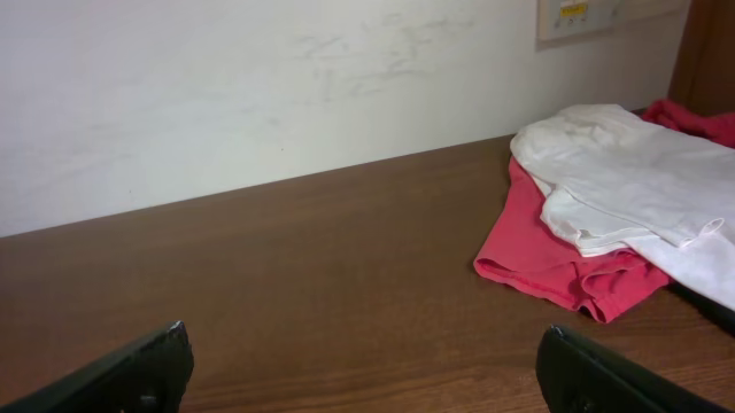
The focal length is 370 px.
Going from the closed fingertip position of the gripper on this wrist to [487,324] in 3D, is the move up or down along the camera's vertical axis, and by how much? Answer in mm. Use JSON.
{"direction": "down", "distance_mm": 61}

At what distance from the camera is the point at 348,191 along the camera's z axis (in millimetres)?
551

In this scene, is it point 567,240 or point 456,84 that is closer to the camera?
point 567,240

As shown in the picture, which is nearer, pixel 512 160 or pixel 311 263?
pixel 311 263

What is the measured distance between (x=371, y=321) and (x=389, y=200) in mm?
212

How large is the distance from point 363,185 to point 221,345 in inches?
11.92

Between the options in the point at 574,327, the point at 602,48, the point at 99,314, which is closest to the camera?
the point at 574,327

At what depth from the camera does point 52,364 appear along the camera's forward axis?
0.35 meters

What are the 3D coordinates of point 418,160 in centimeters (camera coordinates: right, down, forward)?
(8.8, -7.3, 60.3)

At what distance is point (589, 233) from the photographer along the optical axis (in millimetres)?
340

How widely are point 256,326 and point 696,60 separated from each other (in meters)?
0.75

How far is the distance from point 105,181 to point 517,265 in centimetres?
63.0

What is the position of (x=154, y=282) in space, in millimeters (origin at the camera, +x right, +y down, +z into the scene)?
(-247, 91, 436)

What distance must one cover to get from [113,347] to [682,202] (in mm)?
556

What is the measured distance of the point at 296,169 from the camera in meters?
0.63

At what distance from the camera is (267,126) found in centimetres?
59.0

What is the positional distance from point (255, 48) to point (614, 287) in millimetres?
520

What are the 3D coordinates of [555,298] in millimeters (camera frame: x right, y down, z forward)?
(158, 78, 307)

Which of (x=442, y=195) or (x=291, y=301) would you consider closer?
(x=291, y=301)

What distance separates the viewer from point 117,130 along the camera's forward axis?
0.57 m

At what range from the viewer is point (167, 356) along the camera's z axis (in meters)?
0.08

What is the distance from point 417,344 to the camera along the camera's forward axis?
0.967ft

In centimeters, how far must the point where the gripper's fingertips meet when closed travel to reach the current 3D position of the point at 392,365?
20.9

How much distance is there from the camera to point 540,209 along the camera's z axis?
16.22 inches

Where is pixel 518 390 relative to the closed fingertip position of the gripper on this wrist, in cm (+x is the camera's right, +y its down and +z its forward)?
(10.4, 9.0, 15.4)

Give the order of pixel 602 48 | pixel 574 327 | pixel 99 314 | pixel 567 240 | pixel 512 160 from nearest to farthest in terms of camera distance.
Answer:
pixel 574 327
pixel 567 240
pixel 99 314
pixel 512 160
pixel 602 48

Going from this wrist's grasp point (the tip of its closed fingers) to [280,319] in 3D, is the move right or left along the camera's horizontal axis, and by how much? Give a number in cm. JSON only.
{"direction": "left", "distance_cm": 7.8}
